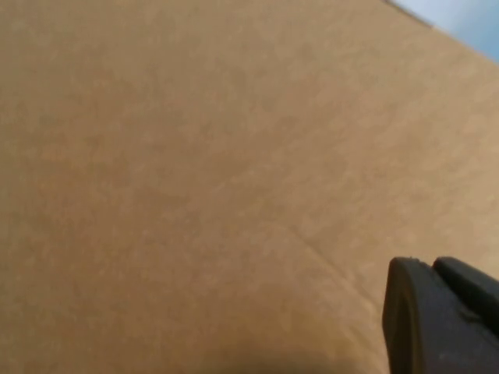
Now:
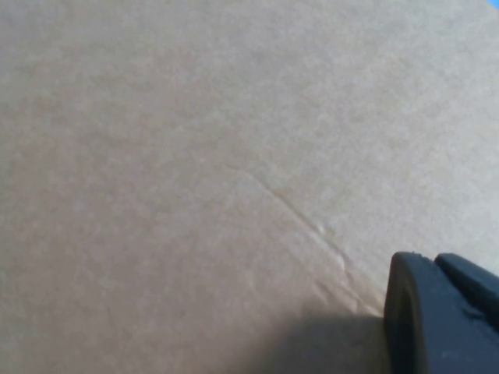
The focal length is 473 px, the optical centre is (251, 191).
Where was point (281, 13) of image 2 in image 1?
[309, 83]
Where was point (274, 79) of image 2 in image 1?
[303, 141]
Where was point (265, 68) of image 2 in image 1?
[295, 132]
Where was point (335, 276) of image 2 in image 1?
[363, 320]
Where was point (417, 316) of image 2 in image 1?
on the gripper
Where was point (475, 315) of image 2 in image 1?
on the gripper
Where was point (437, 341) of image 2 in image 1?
on the gripper
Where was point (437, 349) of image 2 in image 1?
on the gripper
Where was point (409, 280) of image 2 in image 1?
on the gripper
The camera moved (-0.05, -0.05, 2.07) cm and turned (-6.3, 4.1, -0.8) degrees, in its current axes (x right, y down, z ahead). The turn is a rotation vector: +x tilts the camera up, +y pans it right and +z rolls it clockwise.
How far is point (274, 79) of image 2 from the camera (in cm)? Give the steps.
In image 1: (303, 141)
Lens distortion: small
Without the rotation = (303, 141) rotated by (6.3, -4.1, 0.8) degrees = (271, 88)
Disparity in y = 88 - 79 = 9 px, too small to triangulate
Depth ≈ 19.6 cm
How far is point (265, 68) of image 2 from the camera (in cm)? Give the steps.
In image 1: (295, 132)
Lens distortion: small
Without the rotation = (295, 132) rotated by (6.3, -4.1, 0.8) degrees = (263, 79)
Disparity in y = 79 - 68 = 11 px
Pixels from centre = 79 - 191 = -112 px
Depth = (focal length * move down - pixels from centre * move ahead) / disparity = (473 * (-0.05) - (-112) * 2.07) / 11 = (-23.65 - (-231.84)) / 11 = 208.19 / 11 = 18.9 cm
